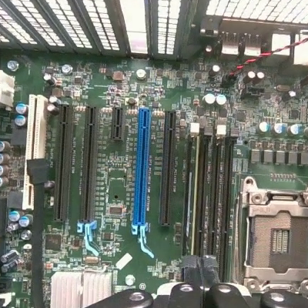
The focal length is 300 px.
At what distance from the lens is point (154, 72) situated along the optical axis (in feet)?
0.815

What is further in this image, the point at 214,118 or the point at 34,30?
the point at 214,118

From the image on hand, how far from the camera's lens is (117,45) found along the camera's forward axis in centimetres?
22.7

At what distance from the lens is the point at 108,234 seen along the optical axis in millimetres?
242

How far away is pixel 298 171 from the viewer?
24.3 centimetres

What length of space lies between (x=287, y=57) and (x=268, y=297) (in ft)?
0.616

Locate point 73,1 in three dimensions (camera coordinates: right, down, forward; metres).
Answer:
(-0.043, -0.083, 0.169)

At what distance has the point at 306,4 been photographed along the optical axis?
186mm

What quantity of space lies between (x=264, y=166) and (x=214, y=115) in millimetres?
59

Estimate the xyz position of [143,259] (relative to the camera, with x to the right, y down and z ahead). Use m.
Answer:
(-0.008, 0.084, 0.243)

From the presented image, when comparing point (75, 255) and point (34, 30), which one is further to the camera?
point (75, 255)

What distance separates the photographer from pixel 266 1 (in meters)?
0.189

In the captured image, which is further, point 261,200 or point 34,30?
point 261,200

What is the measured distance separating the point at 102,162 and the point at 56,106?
0.056 meters

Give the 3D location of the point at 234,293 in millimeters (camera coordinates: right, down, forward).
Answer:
(29, 50, 105)

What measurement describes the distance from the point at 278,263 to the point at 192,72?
172mm

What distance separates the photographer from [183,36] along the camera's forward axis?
204 millimetres

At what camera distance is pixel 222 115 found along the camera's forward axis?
24.5 cm

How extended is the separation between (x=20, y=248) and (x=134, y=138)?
0.125 meters

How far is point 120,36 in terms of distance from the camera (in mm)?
210

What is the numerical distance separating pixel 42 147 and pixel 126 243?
99 mm
